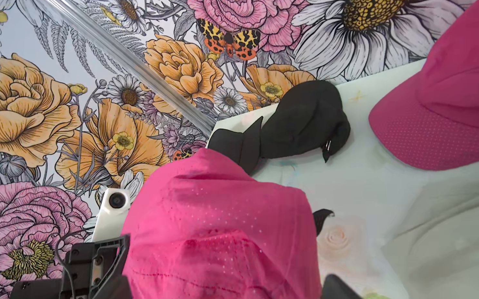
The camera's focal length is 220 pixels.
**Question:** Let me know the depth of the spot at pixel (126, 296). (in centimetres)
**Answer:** 8.3 cm

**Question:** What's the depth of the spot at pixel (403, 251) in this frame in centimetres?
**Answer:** 28.5 cm

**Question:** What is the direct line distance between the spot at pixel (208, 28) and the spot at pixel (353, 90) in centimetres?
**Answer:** 34.2 cm

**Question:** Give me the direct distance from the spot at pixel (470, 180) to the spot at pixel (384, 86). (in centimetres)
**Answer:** 20.7 cm

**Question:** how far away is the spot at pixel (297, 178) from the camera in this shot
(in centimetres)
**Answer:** 45.6 cm

